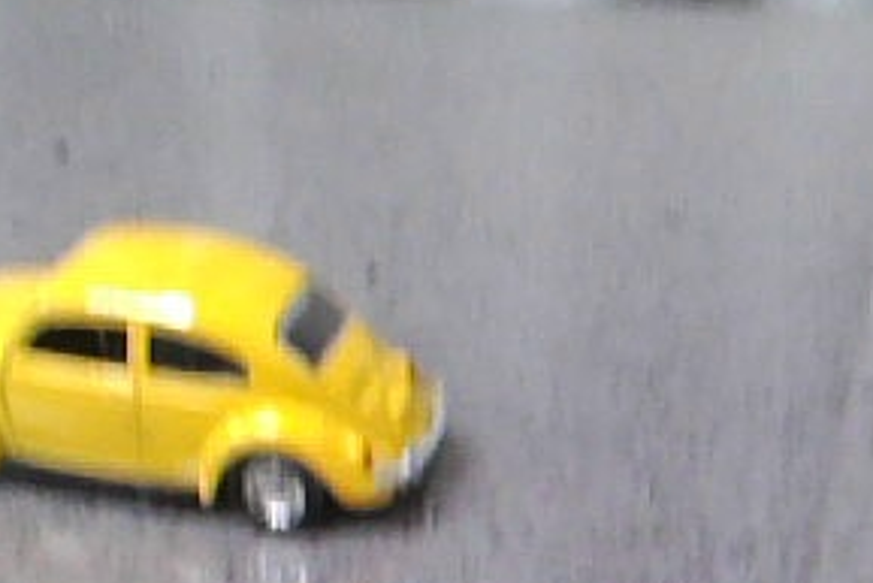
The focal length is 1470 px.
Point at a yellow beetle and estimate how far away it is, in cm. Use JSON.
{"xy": [164, 357], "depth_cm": 26.3}
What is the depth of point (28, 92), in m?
0.490
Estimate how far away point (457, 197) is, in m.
0.425
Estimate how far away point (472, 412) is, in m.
0.314
